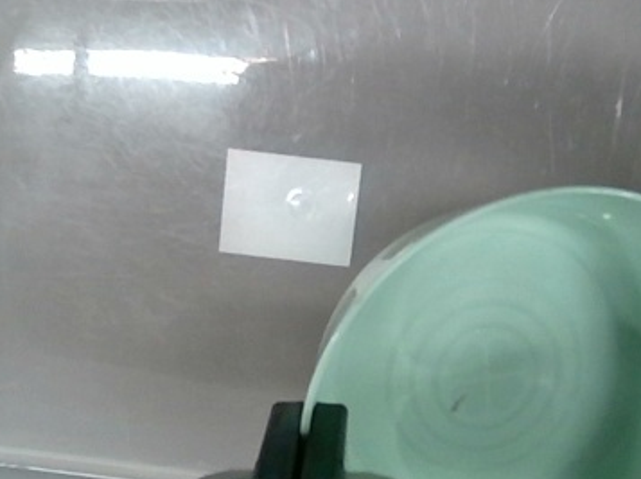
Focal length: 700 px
| estimated width of the small white label | 1.7 inches |
